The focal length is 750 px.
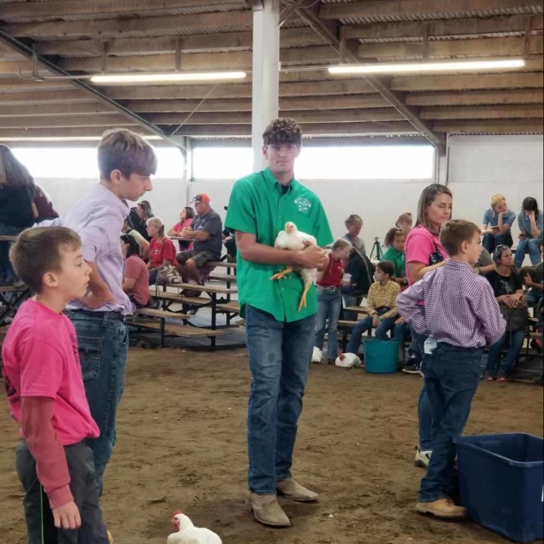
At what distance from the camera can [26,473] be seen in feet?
6.06

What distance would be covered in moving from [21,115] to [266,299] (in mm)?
15008

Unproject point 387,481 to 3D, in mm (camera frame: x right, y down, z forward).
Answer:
(561, 1016, 3611)

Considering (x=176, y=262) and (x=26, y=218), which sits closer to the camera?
(x=26, y=218)

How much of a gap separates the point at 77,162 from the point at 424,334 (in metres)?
16.3

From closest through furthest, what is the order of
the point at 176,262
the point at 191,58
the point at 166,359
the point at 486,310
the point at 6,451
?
1. the point at 486,310
2. the point at 6,451
3. the point at 166,359
4. the point at 176,262
5. the point at 191,58

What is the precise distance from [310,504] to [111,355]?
133cm

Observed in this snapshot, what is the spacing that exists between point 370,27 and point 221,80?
12.0 ft

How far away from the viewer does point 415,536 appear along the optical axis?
2.92 metres

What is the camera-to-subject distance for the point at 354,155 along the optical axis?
15531 mm

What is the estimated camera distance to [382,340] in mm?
7438

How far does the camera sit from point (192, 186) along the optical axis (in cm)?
1670

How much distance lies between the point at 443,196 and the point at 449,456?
1237 millimetres

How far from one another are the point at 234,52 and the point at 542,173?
1153 cm

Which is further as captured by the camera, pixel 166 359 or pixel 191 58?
pixel 191 58

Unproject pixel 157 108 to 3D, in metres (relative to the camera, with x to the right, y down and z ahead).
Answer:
(-2.32, -3.32, 15.08)

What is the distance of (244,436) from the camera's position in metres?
4.44

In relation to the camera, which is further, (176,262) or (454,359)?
(176,262)

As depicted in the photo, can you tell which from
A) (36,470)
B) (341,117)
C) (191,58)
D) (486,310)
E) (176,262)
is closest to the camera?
(36,470)

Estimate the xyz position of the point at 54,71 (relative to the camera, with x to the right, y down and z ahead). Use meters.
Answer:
(-3.84, -3.54, 13.15)

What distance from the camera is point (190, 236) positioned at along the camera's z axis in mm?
9898

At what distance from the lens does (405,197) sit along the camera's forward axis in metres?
14.6

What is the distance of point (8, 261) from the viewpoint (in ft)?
19.1
